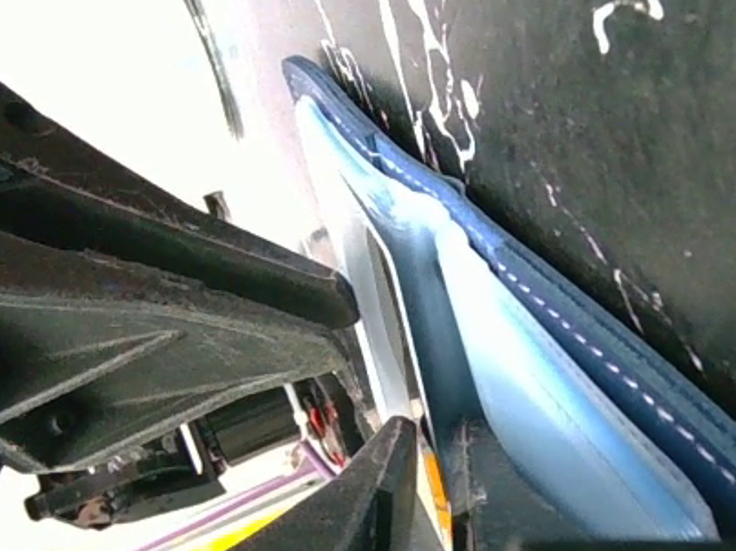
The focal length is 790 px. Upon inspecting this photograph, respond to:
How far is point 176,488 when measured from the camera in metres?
0.423

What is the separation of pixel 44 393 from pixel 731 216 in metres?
0.156

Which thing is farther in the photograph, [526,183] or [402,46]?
[402,46]

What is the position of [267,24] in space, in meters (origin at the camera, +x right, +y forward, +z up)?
(-0.025, 0.215, 0.064)

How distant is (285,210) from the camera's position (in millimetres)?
327

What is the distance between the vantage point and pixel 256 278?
0.615ft

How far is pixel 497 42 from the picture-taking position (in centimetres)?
9.1

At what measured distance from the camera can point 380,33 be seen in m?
0.129

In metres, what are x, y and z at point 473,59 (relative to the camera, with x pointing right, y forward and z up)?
(0.013, 0.098, 0.026)

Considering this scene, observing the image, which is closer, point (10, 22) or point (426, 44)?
point (426, 44)

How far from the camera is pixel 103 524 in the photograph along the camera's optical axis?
412mm

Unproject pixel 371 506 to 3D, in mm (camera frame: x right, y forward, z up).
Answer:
(1, 101, -30)

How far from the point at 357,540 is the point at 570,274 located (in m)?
0.040

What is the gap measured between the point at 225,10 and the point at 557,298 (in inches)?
8.53

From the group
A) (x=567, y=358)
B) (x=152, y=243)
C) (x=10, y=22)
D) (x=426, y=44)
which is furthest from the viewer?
(x=10, y=22)

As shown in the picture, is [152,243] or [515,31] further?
[152,243]

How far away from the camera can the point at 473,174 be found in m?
0.111

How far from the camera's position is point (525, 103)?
0.089 meters

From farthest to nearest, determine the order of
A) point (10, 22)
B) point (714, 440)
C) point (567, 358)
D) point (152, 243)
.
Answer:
1. point (10, 22)
2. point (152, 243)
3. point (567, 358)
4. point (714, 440)

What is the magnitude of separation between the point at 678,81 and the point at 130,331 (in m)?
0.136

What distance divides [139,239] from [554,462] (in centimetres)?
11.5

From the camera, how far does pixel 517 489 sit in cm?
9.9
